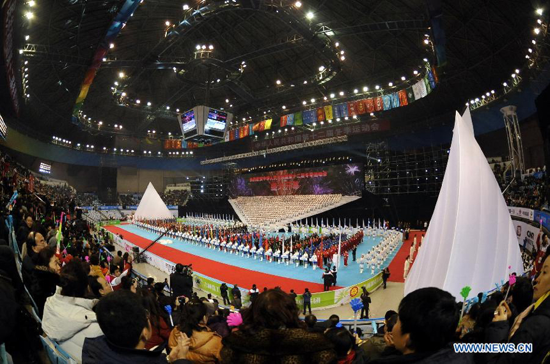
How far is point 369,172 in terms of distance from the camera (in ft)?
115

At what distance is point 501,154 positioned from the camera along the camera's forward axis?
30.5m

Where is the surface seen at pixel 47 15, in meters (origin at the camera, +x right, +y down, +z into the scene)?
(-13.90, -10.22, 18.81)

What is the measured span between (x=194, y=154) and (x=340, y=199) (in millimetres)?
37117

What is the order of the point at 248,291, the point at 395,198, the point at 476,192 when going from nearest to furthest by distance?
the point at 476,192 → the point at 248,291 → the point at 395,198

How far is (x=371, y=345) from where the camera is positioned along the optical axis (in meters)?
2.43

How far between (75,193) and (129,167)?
40.4 feet

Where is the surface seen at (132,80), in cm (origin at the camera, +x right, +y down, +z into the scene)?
(-1544, -1107, 3341)

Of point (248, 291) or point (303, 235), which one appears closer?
point (248, 291)

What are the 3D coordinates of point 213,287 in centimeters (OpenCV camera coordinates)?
(-245, 423, 1237)

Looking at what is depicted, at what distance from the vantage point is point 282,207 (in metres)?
37.5

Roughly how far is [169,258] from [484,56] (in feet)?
94.6

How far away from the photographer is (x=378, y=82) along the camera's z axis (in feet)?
109

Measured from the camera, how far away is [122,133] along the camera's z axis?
50.3 meters

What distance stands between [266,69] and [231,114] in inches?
453

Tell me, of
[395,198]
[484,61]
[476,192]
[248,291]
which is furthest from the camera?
[395,198]

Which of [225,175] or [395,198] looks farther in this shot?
[225,175]

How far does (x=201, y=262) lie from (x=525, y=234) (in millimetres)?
18119

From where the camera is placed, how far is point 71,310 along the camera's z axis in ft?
8.58

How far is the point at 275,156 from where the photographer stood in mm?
51500

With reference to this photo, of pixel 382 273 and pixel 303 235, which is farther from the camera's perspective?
pixel 303 235

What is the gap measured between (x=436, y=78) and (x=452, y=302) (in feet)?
86.5

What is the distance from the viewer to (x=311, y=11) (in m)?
21.7
